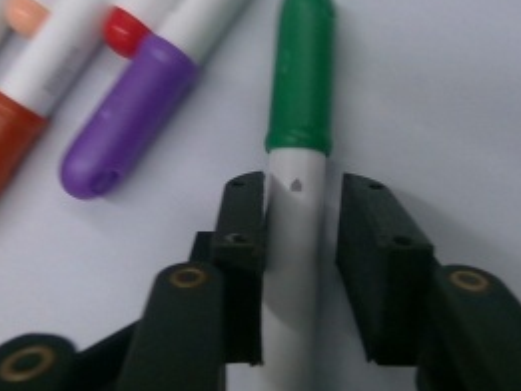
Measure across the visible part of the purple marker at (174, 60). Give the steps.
True span ≈ 1.6 cm
Edges: (144, 40), (195, 75)
Span in pixels = √((195 - 144)² + (75 - 40)²) = 62 px
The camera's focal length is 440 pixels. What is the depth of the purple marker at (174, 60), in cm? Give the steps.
Depth = focal length × true span / span in pixels = 440 × 1.6 / 62 = 11.4 cm
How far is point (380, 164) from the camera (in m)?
0.120
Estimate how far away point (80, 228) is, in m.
0.126
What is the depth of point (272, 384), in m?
0.087
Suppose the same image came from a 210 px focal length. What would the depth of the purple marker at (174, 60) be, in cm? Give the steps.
Depth = focal length × true span / span in pixels = 210 × 1.6 / 62 = 5.4 cm
